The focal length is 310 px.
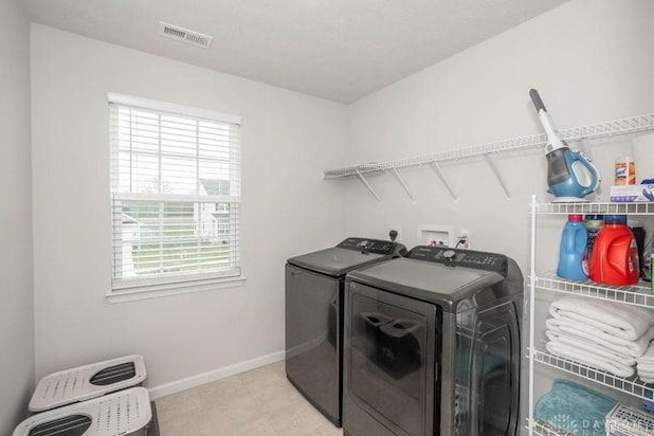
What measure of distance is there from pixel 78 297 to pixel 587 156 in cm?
306

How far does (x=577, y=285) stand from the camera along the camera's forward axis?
138 centimetres

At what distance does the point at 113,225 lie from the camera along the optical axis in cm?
207

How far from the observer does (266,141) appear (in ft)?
8.86

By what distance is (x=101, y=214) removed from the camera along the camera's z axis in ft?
6.63

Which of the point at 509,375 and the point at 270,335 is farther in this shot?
the point at 270,335

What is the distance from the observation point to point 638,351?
3.88 feet

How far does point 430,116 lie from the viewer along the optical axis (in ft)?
7.74

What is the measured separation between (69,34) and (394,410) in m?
2.92

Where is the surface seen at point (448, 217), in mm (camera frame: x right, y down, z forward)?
(884, -4, 2237)

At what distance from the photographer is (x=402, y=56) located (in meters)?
2.20

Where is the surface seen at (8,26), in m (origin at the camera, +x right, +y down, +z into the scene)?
(-1.55, -0.93, 1.47)

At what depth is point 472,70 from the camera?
207cm

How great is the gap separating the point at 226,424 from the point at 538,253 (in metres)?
2.19

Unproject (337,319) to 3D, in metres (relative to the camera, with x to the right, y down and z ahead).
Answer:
(0.06, 0.64, 1.92)

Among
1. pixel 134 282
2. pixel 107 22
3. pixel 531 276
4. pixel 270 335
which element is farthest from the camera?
pixel 270 335

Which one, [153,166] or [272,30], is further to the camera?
[153,166]

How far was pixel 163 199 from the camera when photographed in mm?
2230

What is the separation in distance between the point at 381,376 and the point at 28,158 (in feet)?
7.65

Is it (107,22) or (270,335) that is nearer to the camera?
(107,22)

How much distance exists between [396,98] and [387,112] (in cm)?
14

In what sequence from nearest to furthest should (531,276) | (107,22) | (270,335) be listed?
(531,276) < (107,22) < (270,335)

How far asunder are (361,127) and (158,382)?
277cm
